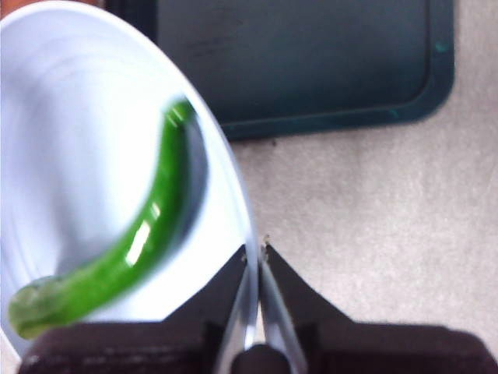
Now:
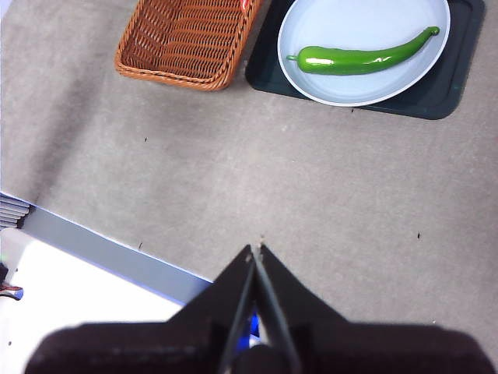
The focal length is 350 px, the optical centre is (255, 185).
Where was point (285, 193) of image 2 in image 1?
hidden
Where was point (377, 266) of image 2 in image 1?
out of view
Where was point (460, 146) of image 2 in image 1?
[484, 163]
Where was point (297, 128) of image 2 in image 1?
hidden
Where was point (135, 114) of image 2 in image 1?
hidden
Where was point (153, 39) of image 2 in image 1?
out of view
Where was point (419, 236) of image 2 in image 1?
hidden
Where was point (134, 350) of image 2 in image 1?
on the gripper
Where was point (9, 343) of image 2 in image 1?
out of view
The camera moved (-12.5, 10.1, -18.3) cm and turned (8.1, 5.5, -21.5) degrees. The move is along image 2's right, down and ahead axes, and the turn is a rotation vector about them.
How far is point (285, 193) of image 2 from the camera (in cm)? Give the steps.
Same point in image 1: hidden, so can't triangulate
Estimated depth ~ 43.2 cm
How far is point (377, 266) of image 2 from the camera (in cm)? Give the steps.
Same point in image 1: out of view, so can't triangulate
Estimated depth ~ 37.6 cm
